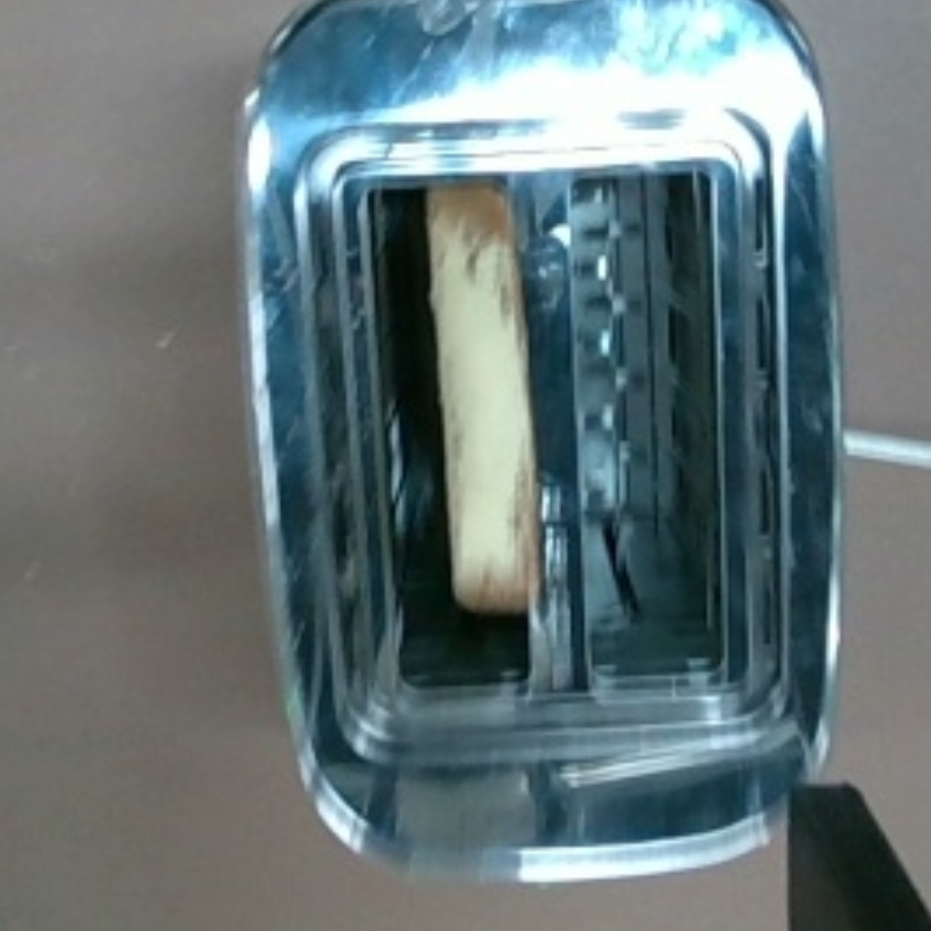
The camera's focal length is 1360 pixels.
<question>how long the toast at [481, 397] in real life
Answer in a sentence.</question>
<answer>The maximum extent of the toast at [481, 397] is roughly 11 cm.</answer>
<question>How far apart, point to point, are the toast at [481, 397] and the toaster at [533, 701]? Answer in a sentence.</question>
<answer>Measured point to point, the toast at [481, 397] and the toaster at [533, 701] are 9 cm apart.</answer>
